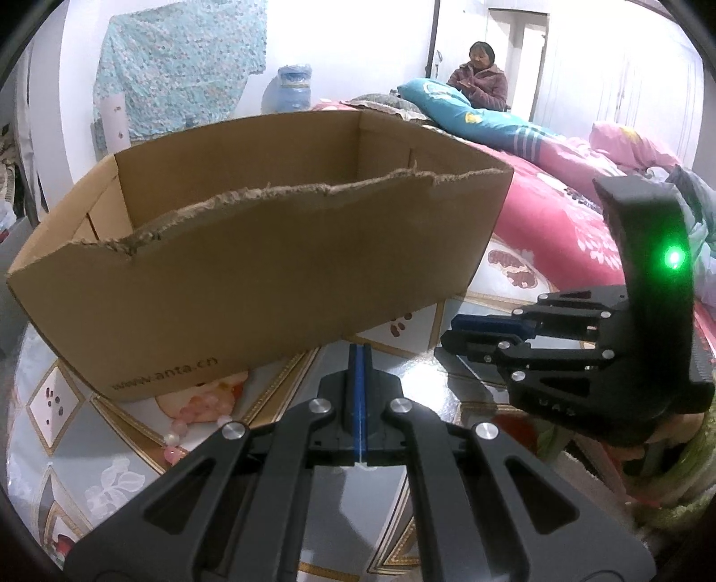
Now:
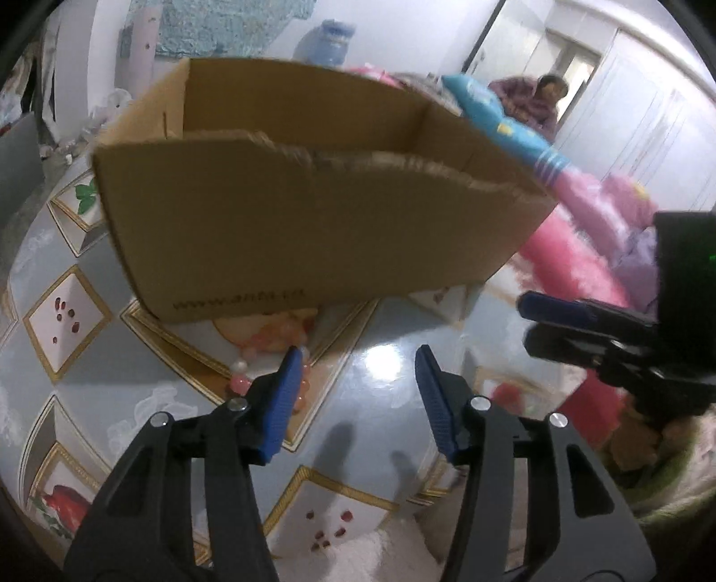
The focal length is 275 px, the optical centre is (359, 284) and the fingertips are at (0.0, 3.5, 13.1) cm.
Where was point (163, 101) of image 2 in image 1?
[78, 207]
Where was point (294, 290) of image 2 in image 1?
[207, 359]
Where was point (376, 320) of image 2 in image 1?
[313, 374]
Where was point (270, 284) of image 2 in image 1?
[182, 359]
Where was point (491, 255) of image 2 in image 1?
[457, 258]
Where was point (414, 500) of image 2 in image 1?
[378, 571]
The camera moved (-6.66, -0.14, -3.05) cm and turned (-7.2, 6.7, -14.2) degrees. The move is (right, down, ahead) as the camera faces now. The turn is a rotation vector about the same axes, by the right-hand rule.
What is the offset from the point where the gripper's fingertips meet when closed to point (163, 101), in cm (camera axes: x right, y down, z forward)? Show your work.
In image 1: (78, 207)
Lens distortion: too large to triangulate
Depth ≈ 11.6 cm
Right of the camera ≈ -13.1 cm
Down from the camera ≈ -12.2 cm
From the fingertips = (right, down, depth) - fingertips = (-13.1, -12.2, 11.6) - (0.0, 3.5, 13.1) = (-13.1, -15.7, -1.5) cm
Is that point where the fingertips would close? no
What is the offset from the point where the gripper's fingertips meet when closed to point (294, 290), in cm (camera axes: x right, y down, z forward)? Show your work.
In image 1: (207, 359)
Lens distortion: too large to triangulate
Depth ≈ 14.8 cm
Right of the camera = (x - centre x) · depth / focal length = (294 - 359) · 14.8 / 275 = -3.5 cm
Down from the camera = (y - centre y) · depth / focal length = (290 - 284) · 14.8 / 275 = 0.3 cm
From the fingertips = (right, down, depth) - fingertips = (-3.5, 0.3, 14.8) - (0.0, 3.5, 13.1) = (-3.5, -3.2, 1.7) cm
Is that point where the fingertips would close? no
